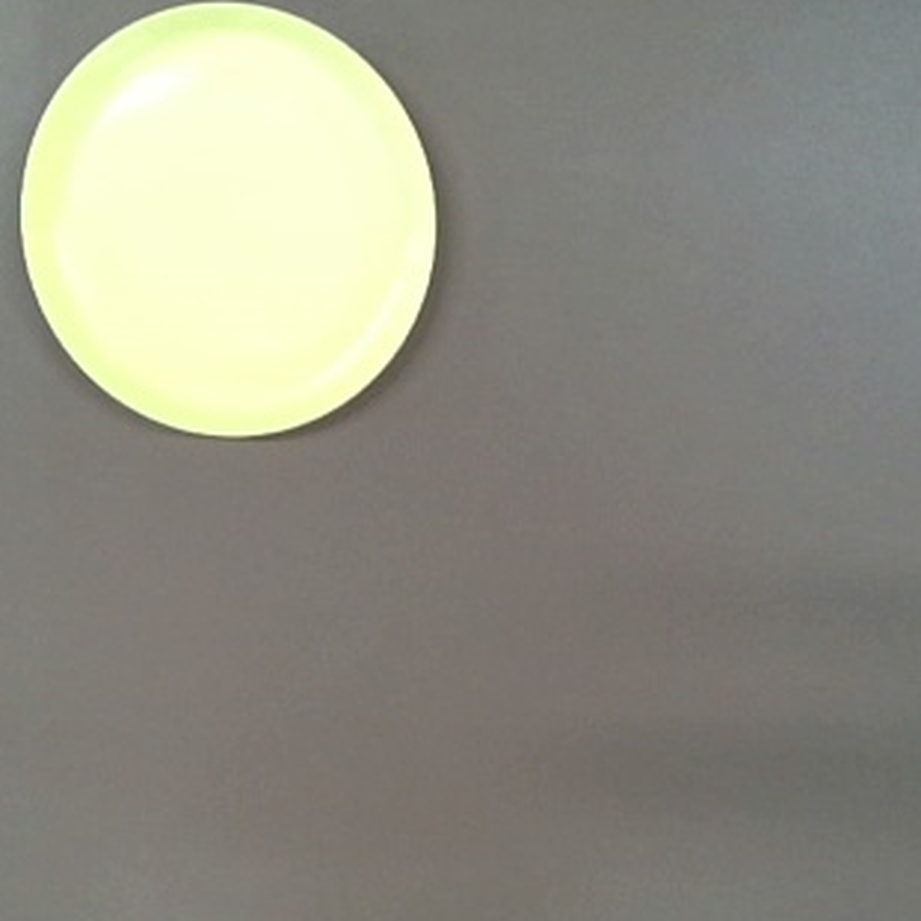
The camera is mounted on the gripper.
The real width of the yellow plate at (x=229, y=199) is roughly 18.5 centimeters.
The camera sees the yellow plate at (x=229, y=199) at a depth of 51.9 centimeters.
